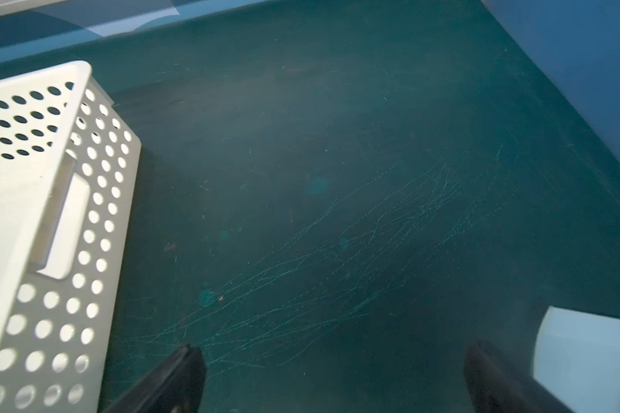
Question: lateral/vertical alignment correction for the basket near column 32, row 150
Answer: Needs 29.5 cm left and 0.9 cm up to point at the basket near column 32, row 150.

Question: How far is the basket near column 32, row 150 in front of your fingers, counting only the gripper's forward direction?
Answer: Around 20.7 cm to go.

